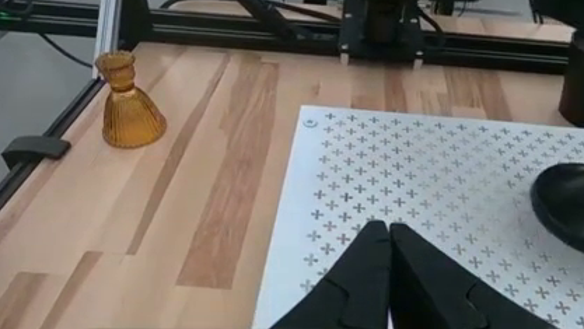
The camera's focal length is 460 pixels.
Check: point column 65, row 315 nearer than 17 centimeters to camera? (yes/no)

No

camera-to-point column 406, row 179 minus camera-to-point column 531, row 255? Use centimetres. Just the number.

4.5

Give me the depth of point column 186, row 37. Use centimetres. Just the number.

69.6

